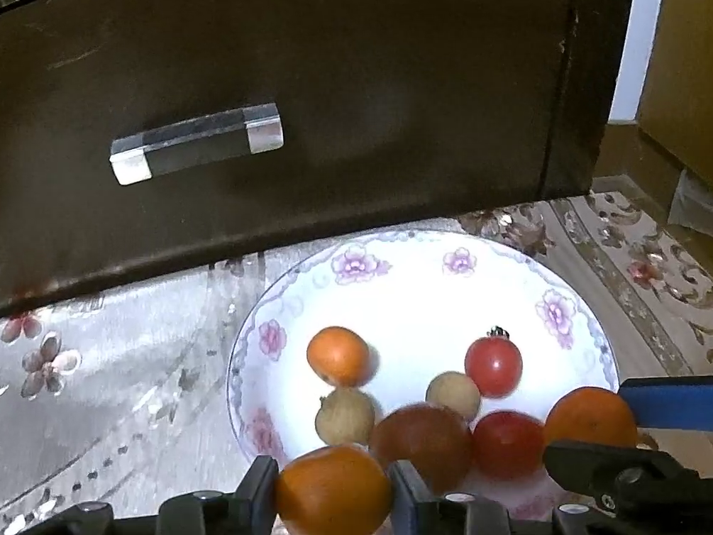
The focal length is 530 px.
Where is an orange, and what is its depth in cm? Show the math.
Location: (332, 494)
Endpoints: (285, 527), (380, 468)
Size in the image = √((380 - 285)² + (527 - 468)²) = 112 px
True size ≈ 3.0 cm
Distance from the camera = focal length × true size / size in the image = 530 × 3.0 / 112 = 14.2 cm
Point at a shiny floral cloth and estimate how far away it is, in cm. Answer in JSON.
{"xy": [25, 417], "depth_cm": 26.5}
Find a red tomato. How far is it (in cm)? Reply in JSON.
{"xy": [506, 439], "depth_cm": 20.9}
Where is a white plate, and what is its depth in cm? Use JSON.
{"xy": [419, 295], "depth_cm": 29.0}
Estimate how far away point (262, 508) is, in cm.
11.8
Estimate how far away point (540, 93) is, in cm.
28.5
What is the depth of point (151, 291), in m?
0.31
